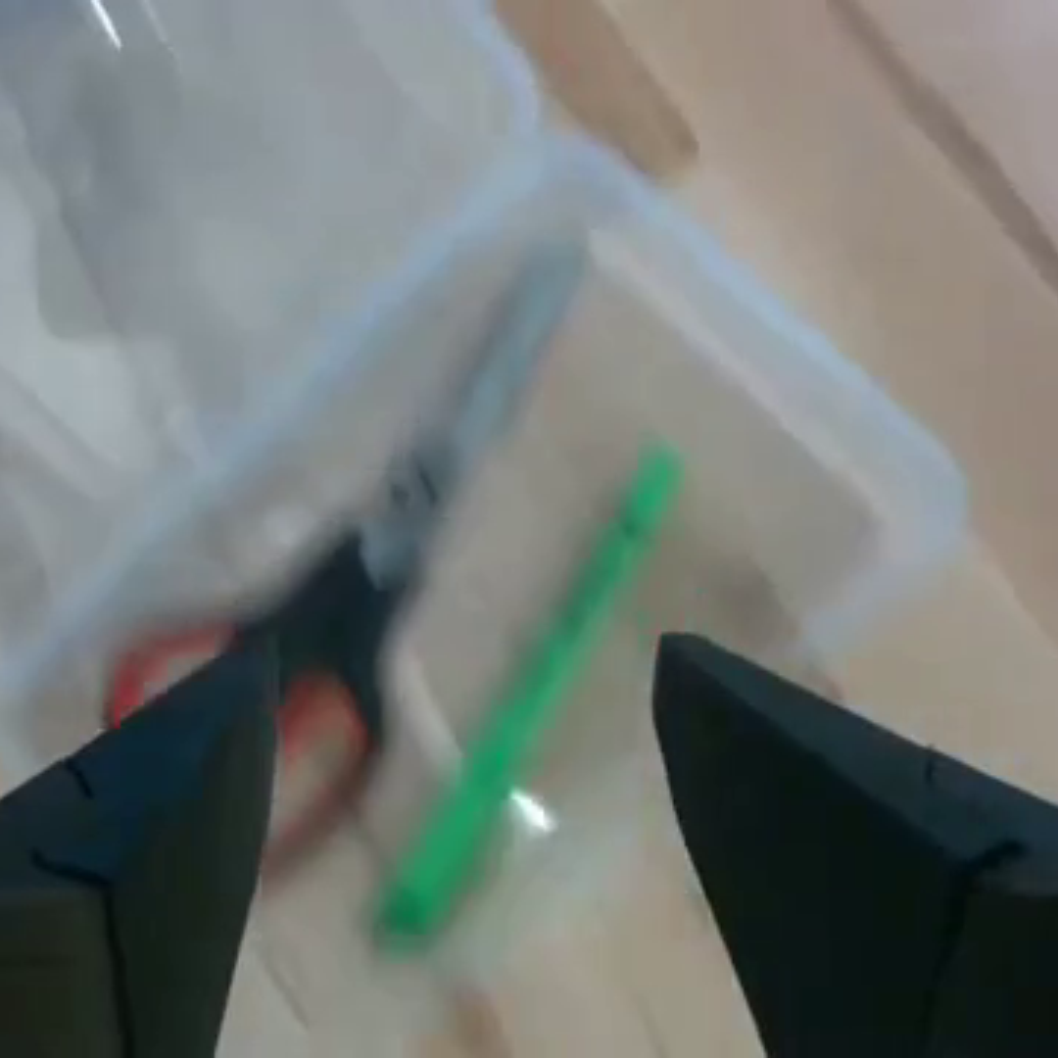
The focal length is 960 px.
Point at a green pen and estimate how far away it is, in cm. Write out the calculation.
Location: (433, 877)
Edge pixels: (391, 946), (680, 464)
Apparent span = sqrt((680 - 391)**2 + (946 - 464)**2) = 562 px
Real span ~ 14.2 cm
Depth = focal length * real span / apparent span = 960 * 14.2 / 562 = 24.3 cm
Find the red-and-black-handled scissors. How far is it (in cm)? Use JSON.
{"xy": [321, 630], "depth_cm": 25.1}
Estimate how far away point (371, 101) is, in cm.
27.8
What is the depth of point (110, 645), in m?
0.28
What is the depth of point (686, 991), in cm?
22.2
